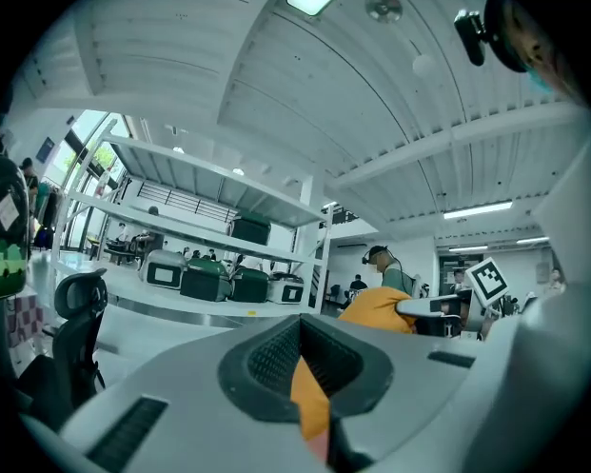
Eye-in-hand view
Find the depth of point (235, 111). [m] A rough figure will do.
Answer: 1.3 m.
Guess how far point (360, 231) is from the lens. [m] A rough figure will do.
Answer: 3.9 m.
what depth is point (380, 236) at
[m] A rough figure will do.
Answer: 4.0 m.
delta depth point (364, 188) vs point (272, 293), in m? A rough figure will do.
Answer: 1.2 m.
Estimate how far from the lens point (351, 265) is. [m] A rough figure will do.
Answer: 4.9 m.
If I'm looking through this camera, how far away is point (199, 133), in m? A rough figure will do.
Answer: 1.2 m.
